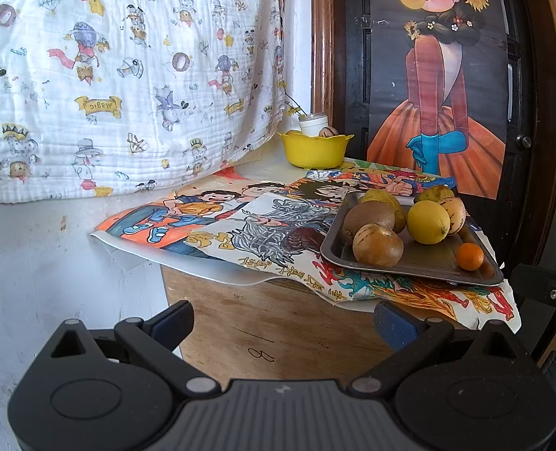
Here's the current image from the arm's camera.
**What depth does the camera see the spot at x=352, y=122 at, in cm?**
The depth is 105.3 cm.

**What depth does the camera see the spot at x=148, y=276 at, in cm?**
45.7 cm, roughly.

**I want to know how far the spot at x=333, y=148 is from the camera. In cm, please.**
That's 72.1 cm.

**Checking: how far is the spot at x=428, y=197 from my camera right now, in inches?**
It's 16.2 in away.

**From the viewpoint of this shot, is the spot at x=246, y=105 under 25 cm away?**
no

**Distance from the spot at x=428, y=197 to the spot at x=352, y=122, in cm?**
It's about 74.2 cm.

